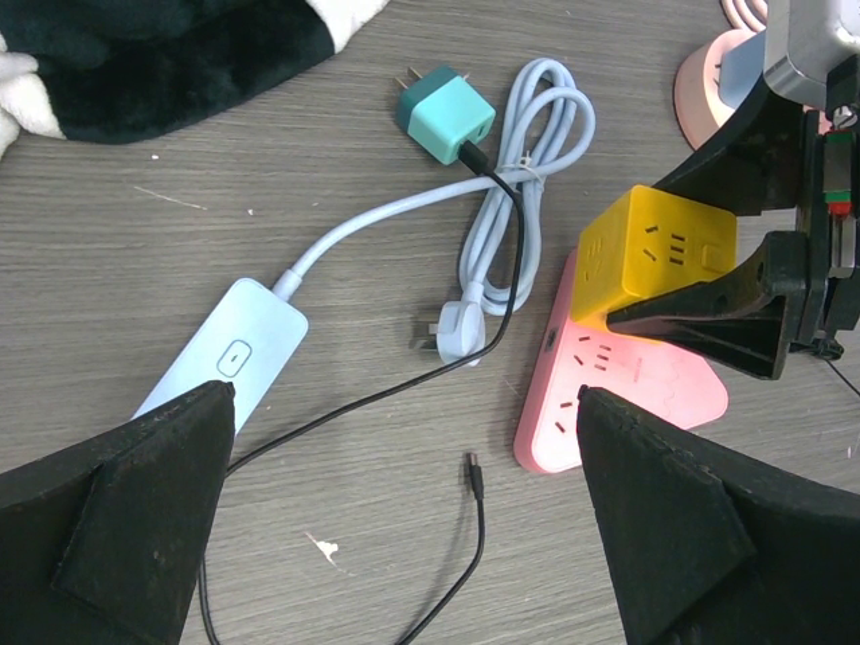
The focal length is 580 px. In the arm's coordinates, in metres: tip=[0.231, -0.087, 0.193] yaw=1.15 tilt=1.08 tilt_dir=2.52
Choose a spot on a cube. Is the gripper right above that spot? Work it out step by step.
Cube: pixel (653, 254)
Spot straight below the gripper: (292, 410)
Gap right in the picture: about 0.150 m
Gap up in the picture: about 0.073 m
Picture right, in the arm's axes = (cos(yaw), sin(yaw)) = (cos(1.15), sin(1.15)) = (0.408, 0.913)
Picture up, in the arm's axes = (-sin(yaw), cos(yaw)) = (-0.913, 0.408)
Move = gap right * picture right + gap up * picture up = 0.150 * (0.408, 0.913) + 0.073 * (-0.913, 0.408) = (-0.005, 0.167) m
Target = tip + move = (0.231, -0.087) + (-0.005, 0.167) = (0.226, 0.080) m
Length of the move = sqrt((-0.005)^2 + 0.167^2) = 0.167 m
Lined up (within 0.02 m)? 0.167 >= 0.02, so no
